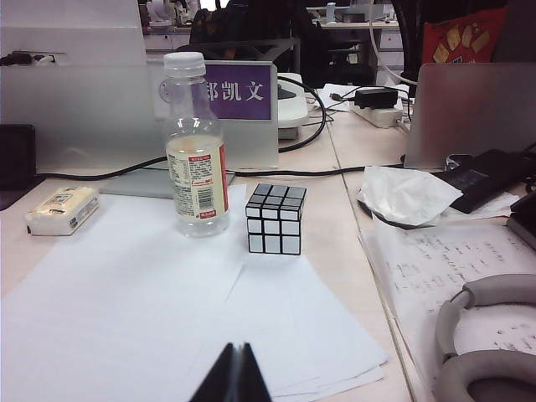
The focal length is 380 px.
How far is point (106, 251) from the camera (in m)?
0.430
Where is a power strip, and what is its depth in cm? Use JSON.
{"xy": [382, 117], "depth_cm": 81.2}
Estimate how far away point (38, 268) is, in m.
0.405
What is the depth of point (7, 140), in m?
0.599
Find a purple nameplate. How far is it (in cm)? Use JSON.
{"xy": [239, 88], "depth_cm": 56.6}
